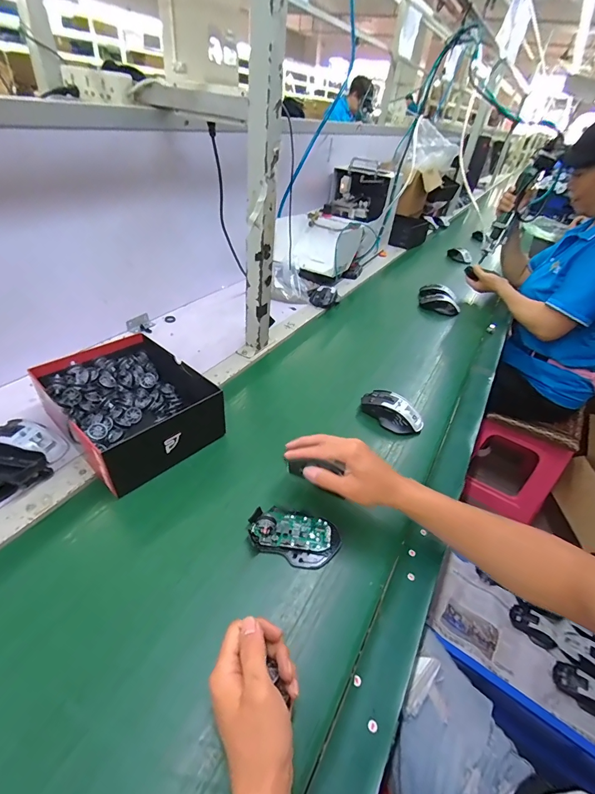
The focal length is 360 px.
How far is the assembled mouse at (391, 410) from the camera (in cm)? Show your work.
Opposite edges: (367, 393), (419, 433)
Real size ≈ 12.0 cm
Apparent size = √((419 - 367)² + (433 - 393)²) = 66 px
Depth = focal length · real size / apparent size = 360 · 12.0 / 66 = 65.5 cm
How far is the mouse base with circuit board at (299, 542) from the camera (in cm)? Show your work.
Opposite edges: (247, 525), (338, 551)
Real size ≈ 12.0 cm
Apparent size = √((338 - 247)² + (551 - 525)²) = 95 px
Depth = focal length · real size / apparent size = 360 · 12.0 / 95 = 45.5 cm
